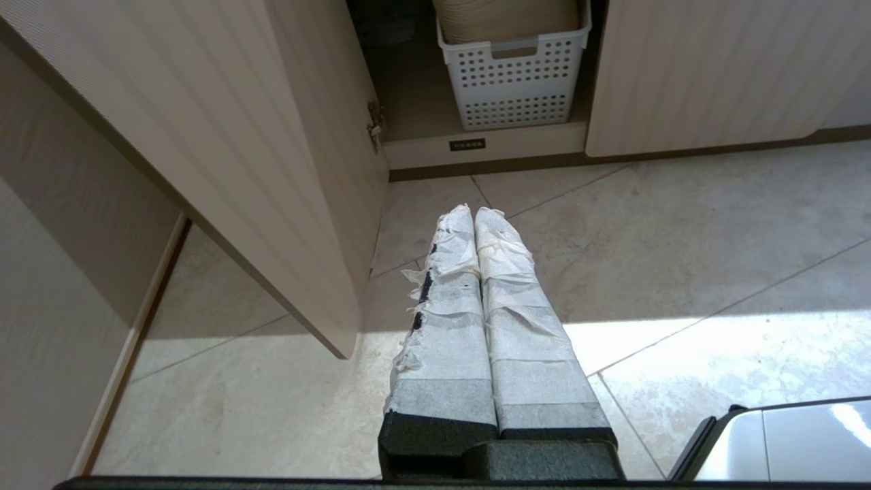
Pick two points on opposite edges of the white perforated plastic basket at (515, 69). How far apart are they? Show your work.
True size ≈ 23.3 cm
Edge pixels: (451, 78), (580, 60)
Size in pixels = √((580 - 451)² + (78 - 60)²) = 130 px
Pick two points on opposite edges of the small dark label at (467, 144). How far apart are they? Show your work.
True size ≈ 7.1 cm
Edge pixels: (450, 146), (485, 143)
Size in pixels = √((485 - 450)² + (146 - 143)²) = 35 px
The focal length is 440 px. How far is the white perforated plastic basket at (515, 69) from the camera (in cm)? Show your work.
Depth = focal length · true size / size in pixels = 440 · 23.3 / 130 = 78.9 cm
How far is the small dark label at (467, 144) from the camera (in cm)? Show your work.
Depth = focal length · true size / size in pixels = 440 · 7.1 / 35 = 89.3 cm
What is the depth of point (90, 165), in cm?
78.6
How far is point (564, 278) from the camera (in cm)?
80.2
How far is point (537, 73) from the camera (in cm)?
80.4
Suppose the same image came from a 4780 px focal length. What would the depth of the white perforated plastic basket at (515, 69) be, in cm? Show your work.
Depth = focal length · true size / size in pixels = 4780 · 23.3 / 130 = 856.7 cm
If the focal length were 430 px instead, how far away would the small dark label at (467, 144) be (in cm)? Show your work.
Depth = focal length · true size / size in pixels = 430 · 7.1 / 35 = 87.2 cm
